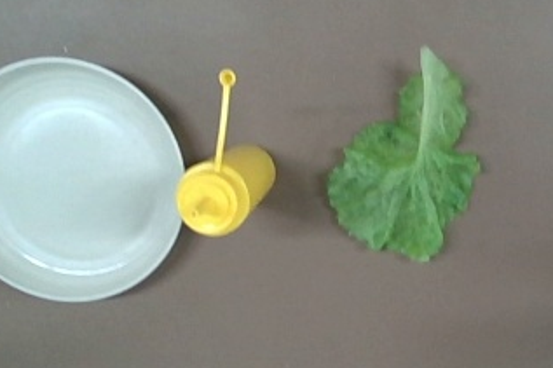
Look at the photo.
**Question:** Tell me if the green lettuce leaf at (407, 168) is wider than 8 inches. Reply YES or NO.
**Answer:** NO.

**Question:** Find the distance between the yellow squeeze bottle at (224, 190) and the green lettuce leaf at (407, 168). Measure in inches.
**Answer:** Close to 7.0 inches.

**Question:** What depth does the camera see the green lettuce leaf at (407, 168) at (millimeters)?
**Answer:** It's roughly 545 millimeters from the lens.

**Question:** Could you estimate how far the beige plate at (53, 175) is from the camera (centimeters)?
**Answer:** Approximately 55.9 centimeters.

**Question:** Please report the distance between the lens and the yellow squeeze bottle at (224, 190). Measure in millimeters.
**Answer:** 417 millimeters, roughly.

